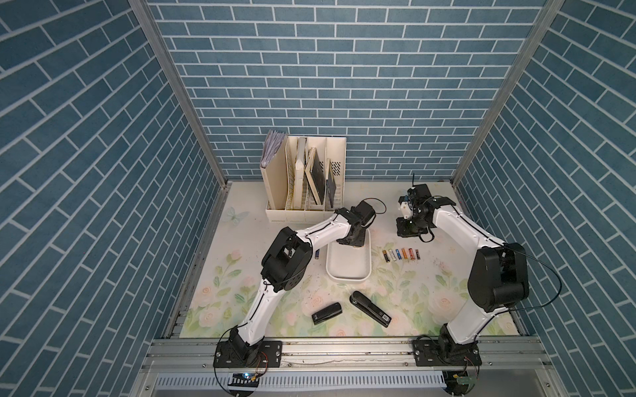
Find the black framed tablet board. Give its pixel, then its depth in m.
(315, 176), 1.008 m
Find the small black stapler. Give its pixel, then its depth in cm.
(335, 309), 81.2 cm
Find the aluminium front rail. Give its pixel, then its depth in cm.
(160, 355), 76.4 cm
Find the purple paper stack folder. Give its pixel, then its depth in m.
(275, 138), 0.969 m
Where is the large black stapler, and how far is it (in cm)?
(356, 298), 81.3 cm
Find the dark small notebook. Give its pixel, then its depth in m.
(331, 187), 1.191 m
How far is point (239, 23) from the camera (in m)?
0.755
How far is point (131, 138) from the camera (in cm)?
68.9
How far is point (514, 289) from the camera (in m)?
0.487
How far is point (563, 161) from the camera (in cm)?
69.6
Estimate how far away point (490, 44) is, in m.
0.808
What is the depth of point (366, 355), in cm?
76.6
